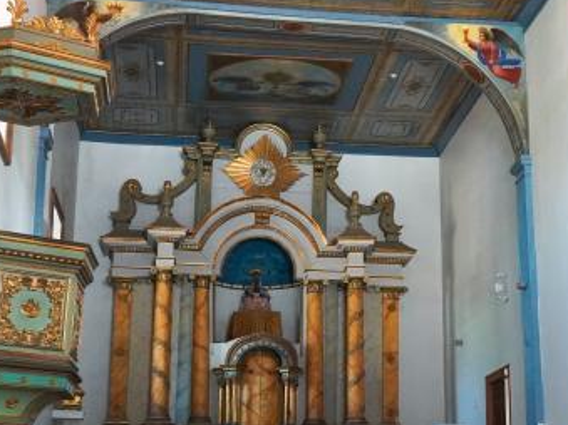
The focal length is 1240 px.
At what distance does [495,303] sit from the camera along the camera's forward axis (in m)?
16.6

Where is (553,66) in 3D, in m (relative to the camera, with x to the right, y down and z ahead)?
(3.00, -1.64, 13.60)

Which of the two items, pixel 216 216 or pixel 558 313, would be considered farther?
pixel 216 216

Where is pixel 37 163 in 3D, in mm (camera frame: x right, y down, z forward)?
(-2637, -537, 13787)

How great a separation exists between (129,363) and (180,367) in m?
0.72

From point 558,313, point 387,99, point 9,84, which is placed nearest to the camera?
point 9,84

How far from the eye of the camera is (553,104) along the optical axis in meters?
13.6

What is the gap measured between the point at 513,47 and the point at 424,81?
3.07 meters

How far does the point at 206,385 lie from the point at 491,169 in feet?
17.2

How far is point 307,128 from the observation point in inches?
782

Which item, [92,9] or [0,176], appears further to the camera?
[92,9]

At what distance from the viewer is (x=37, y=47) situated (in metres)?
8.23

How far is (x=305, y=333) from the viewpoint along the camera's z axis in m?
18.8

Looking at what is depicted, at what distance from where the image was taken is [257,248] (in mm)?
19620

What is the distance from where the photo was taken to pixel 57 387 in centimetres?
832

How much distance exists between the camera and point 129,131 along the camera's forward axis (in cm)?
1978

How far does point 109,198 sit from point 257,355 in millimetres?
3371

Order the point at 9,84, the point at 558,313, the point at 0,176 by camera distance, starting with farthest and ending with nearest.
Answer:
the point at 558,313, the point at 0,176, the point at 9,84

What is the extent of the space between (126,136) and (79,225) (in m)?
1.63

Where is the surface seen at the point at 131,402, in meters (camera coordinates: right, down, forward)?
(-2.19, 2.76, 18.46)

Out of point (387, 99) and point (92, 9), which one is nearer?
point (92, 9)

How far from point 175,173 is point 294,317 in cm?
293

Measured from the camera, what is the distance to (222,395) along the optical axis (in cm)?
1841
